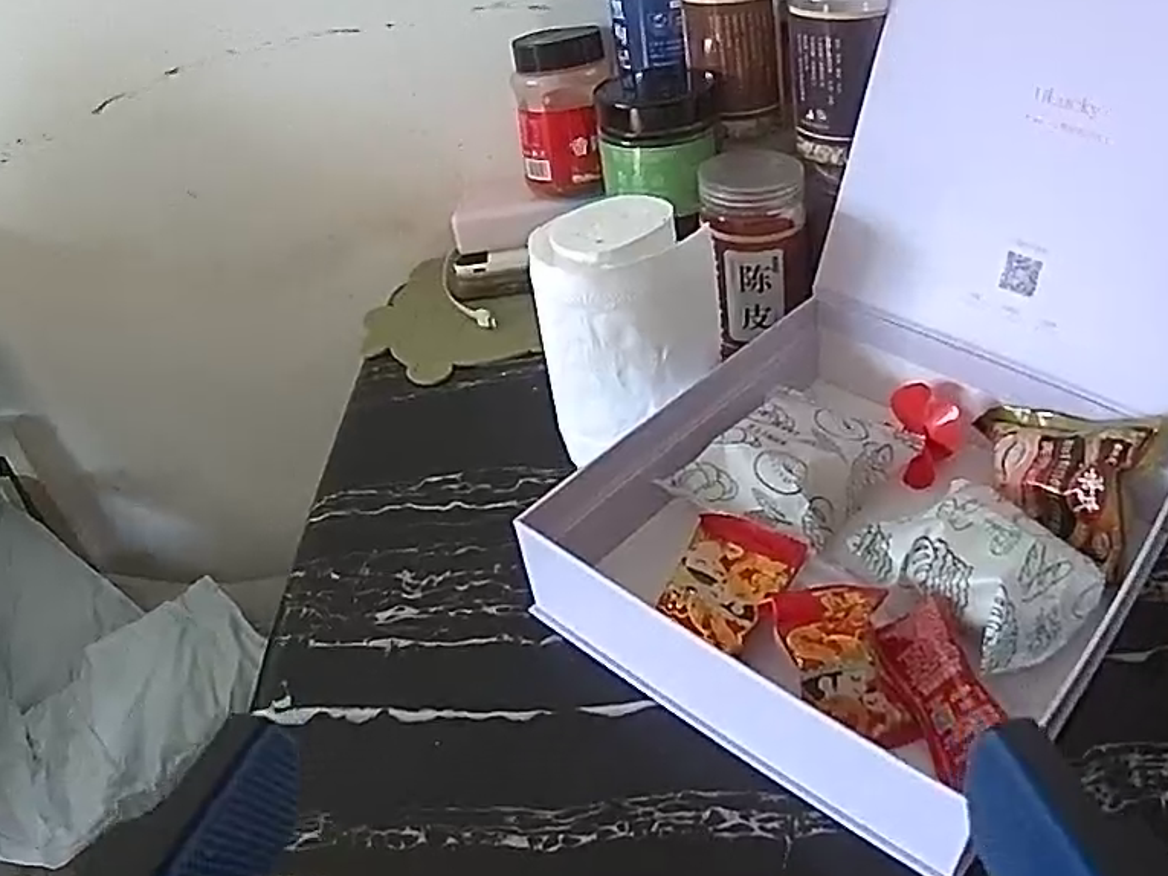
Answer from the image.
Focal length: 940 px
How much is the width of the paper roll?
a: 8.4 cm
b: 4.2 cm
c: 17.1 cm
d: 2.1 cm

a

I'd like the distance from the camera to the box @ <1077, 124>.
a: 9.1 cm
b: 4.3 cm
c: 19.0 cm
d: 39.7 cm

d

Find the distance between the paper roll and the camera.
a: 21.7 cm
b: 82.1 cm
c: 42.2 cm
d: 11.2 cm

c

